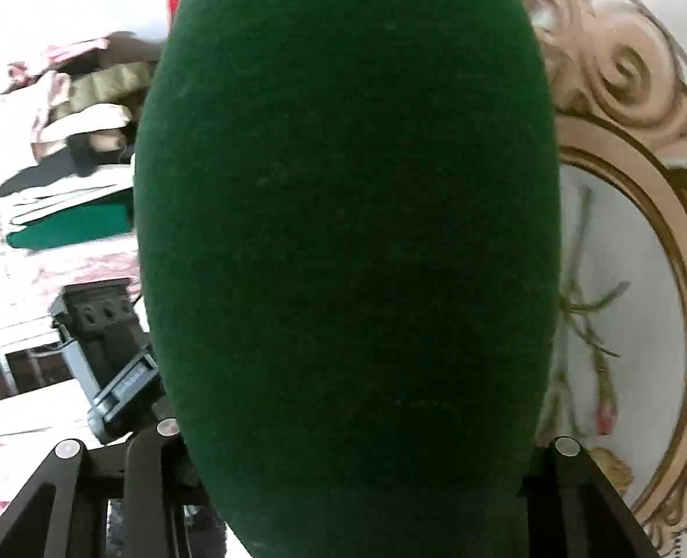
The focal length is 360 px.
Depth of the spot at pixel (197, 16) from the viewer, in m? 0.053 meters
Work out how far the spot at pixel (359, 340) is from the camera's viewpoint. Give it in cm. 5.9 centimeters
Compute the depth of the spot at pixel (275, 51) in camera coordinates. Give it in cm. 5.0 centimeters
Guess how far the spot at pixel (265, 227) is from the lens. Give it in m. 0.057 meters
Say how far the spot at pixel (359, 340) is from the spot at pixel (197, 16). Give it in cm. 7.1 centimeters
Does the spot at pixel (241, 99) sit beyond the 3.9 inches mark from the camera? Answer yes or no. no
